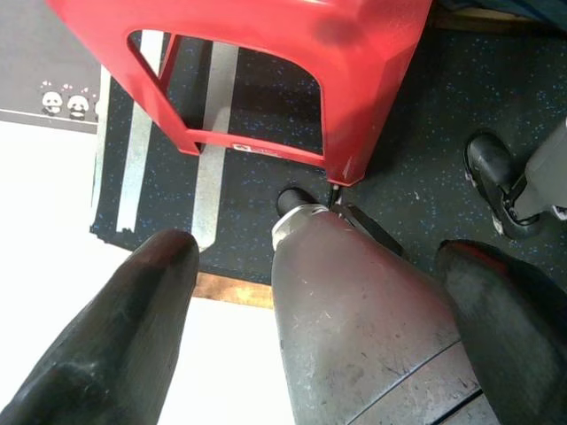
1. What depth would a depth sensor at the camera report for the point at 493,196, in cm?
57.0
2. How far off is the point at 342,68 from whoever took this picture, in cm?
23.8
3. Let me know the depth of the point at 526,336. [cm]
6.4
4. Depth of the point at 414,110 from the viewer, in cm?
59.1
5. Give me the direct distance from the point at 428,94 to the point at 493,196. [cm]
19.9
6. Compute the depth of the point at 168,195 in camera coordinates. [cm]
64.0
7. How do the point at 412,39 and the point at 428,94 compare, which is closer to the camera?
point at 412,39
